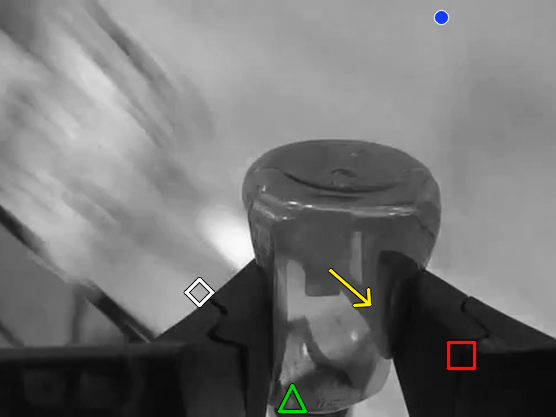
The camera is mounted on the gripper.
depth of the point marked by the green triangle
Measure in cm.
8.4
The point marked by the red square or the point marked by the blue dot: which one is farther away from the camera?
point marked by the blue dot
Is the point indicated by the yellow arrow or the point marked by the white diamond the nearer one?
point indicated by the yellow arrow
